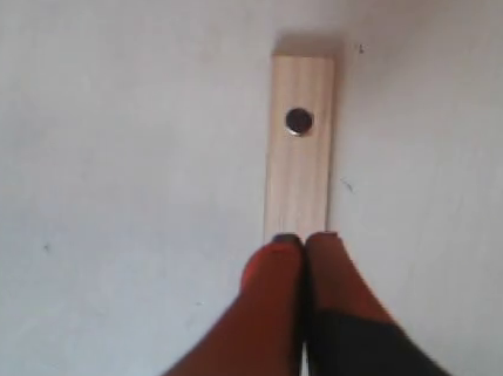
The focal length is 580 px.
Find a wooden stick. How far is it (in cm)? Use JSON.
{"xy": [298, 162], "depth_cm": 16.6}
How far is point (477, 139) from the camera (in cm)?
16.6
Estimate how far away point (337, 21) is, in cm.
16.1
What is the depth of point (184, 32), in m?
0.161
